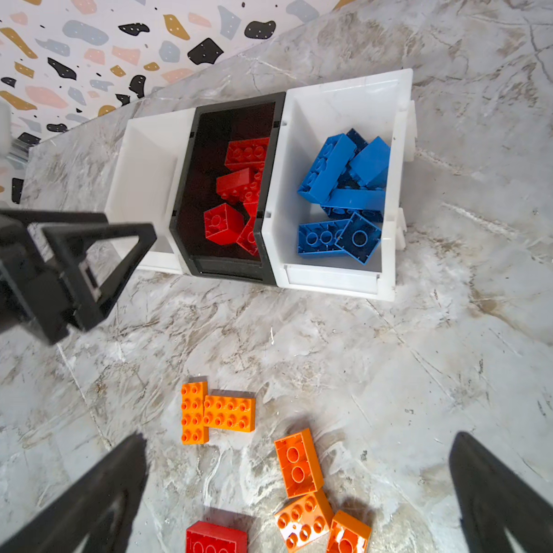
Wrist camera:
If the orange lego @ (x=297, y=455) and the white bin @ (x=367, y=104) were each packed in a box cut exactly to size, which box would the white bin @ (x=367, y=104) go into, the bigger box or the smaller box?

the bigger box

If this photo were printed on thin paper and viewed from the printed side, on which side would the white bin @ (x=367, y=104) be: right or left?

right

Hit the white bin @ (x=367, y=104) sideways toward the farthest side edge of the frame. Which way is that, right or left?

left

